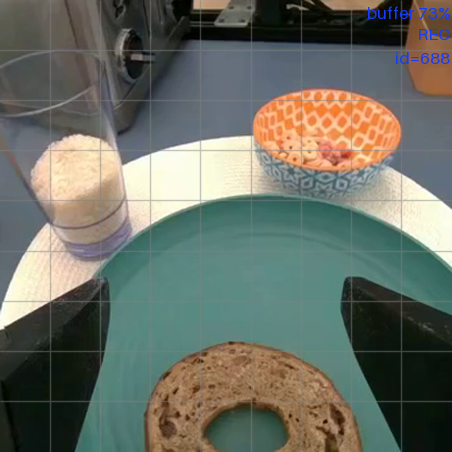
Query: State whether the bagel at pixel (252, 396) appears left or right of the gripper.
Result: right
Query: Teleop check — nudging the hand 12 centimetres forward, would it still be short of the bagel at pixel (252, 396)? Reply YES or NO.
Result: NO
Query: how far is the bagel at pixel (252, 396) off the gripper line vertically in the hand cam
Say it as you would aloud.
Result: down eleven centimetres
